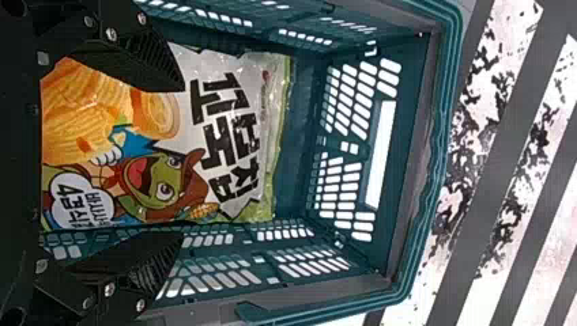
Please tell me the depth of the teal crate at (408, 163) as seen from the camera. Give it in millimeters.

Somewhere near 203 mm.

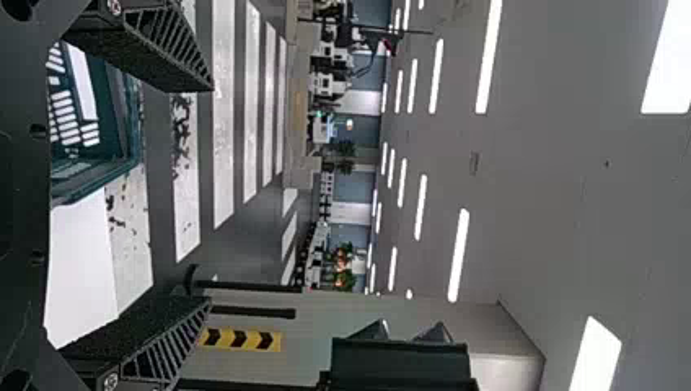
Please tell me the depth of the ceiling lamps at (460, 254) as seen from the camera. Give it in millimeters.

Somewhere near 4375 mm.

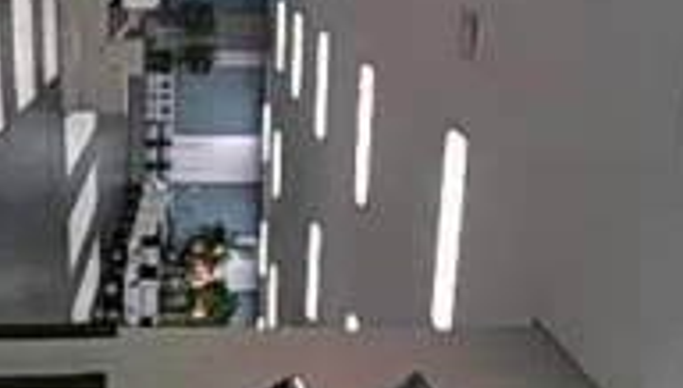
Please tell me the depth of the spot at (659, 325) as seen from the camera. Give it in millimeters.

Somewhere near 2705 mm.

